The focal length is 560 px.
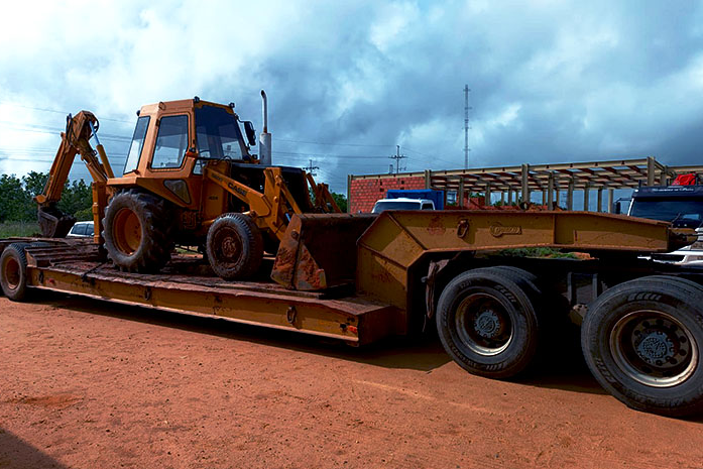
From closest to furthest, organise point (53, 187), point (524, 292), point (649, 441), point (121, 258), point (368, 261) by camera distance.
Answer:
point (649, 441) < point (524, 292) < point (368, 261) < point (121, 258) < point (53, 187)

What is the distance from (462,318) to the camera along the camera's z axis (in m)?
5.33

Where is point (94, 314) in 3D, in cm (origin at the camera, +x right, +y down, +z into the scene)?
(-407, 126, 876)

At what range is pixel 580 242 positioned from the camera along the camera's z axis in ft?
15.8

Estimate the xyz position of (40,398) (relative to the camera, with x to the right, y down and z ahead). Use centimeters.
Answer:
(-266, 141, 474)

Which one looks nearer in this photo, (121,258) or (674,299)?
(674,299)

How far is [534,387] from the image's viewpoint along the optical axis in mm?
4939

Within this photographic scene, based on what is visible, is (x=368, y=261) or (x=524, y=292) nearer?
(x=524, y=292)

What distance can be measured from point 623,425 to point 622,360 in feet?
1.76

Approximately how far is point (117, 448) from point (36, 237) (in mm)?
9297

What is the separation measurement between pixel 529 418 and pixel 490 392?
0.58 meters

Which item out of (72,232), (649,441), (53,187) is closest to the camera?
(649,441)

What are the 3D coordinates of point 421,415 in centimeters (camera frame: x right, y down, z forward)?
(54, 141, 433)

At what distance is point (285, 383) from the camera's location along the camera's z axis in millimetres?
5138

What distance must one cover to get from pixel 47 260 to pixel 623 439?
8993 millimetres

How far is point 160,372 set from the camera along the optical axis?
217 inches

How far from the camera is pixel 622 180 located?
23.1m

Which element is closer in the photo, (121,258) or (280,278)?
(280,278)

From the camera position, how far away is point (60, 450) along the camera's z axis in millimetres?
3747

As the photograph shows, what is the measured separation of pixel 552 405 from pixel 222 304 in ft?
13.0

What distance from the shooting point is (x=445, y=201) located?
22996 millimetres

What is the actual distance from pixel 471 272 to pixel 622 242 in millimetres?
1326

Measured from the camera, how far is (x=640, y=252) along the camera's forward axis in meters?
4.72
